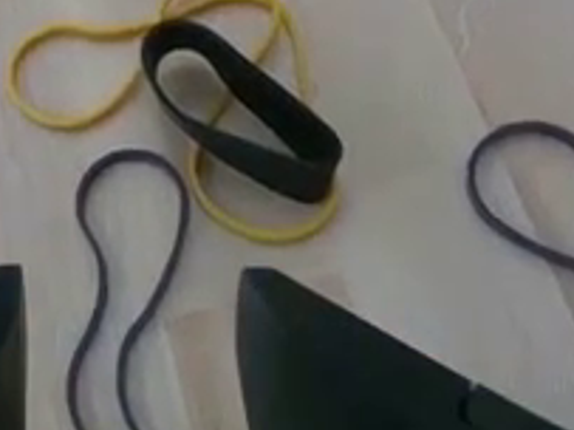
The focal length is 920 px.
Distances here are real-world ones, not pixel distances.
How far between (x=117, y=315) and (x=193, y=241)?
26mm

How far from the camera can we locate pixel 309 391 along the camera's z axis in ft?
0.287

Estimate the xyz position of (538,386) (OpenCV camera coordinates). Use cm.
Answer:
(5.1, 3.6, 21.8)

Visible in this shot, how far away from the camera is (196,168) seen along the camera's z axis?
235 millimetres

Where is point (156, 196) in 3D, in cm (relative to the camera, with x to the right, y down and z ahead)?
(-3.3, -0.5, 23.3)

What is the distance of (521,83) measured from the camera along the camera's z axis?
0.242 m

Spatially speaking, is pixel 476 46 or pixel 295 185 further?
pixel 476 46

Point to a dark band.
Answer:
[114,295]

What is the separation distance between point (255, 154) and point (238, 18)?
0.164 feet

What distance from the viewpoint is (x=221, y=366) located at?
21.9 centimetres

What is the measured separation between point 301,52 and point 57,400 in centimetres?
10.8

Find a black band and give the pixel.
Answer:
(241, 111)

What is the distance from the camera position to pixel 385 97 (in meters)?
0.241

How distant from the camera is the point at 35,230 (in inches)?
9.06

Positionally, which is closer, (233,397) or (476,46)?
(233,397)

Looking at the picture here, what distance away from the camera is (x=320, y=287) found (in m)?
0.225

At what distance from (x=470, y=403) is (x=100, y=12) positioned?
199 mm

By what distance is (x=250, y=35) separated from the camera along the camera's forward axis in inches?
9.78
